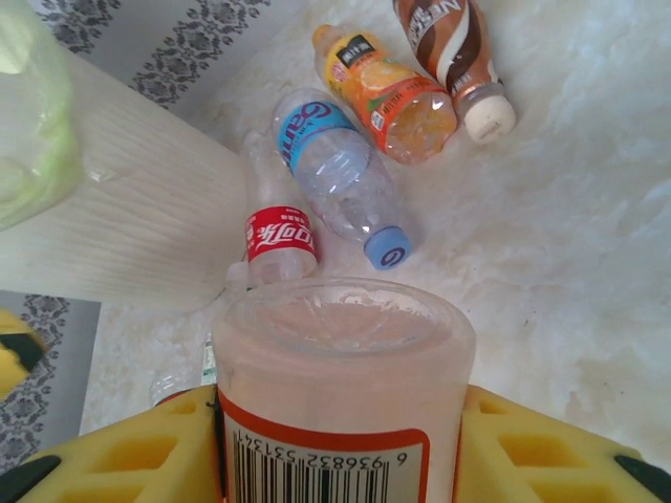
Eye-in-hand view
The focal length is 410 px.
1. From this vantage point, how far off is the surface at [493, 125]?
11 inches.
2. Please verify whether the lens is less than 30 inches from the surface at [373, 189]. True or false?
True.
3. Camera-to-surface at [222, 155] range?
19 inches.
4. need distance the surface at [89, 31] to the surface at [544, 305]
26 inches.
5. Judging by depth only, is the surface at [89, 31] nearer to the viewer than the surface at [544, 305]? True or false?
False.
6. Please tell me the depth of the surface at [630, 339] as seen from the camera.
8 inches.
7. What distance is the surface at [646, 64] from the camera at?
10 inches.
